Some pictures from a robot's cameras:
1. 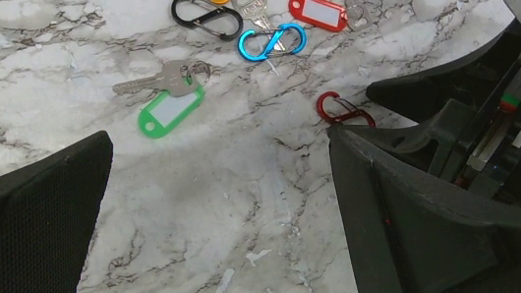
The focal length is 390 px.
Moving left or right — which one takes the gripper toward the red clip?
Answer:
Right.
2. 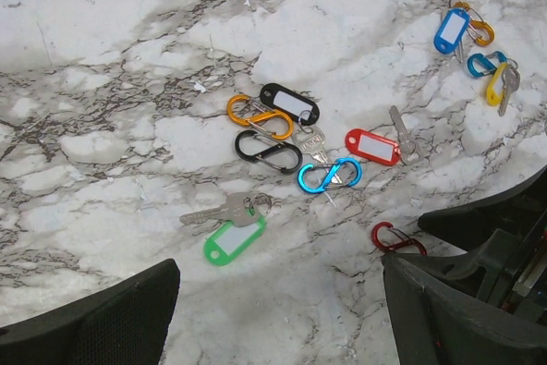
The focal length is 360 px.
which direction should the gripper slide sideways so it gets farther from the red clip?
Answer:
Left.
